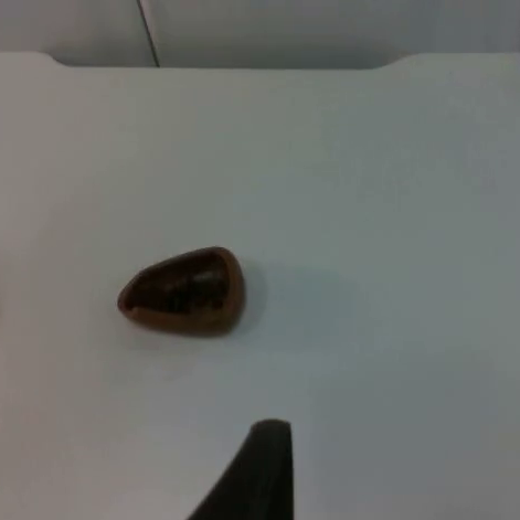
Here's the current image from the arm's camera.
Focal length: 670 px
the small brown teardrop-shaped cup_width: 9.2 cm
